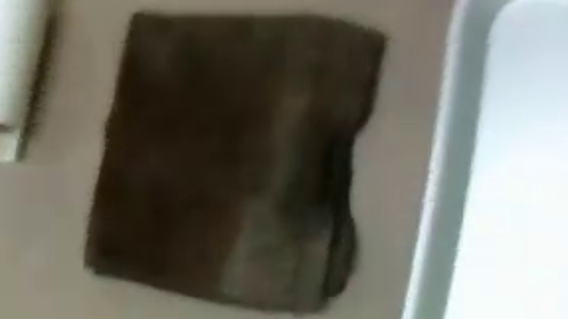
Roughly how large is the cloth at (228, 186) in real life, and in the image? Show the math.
Physical span ≈ 16.4 cm
Endpoints: (212, 302), (254, 15)
Span in pixels = √((254 − 212)² + (302 − 15)²) = 290 px
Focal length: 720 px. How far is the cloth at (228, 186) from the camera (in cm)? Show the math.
Depth = focal length × physical span / span in pixels = 720 × 16.4 / 290 = 40.7 cm
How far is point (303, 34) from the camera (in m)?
0.377
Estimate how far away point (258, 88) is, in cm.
39.0
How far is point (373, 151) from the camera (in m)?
0.369
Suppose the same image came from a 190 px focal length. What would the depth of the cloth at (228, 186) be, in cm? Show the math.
Depth = focal length × physical span / span in pixels = 190 × 16.4 / 290 = 10.7 cm
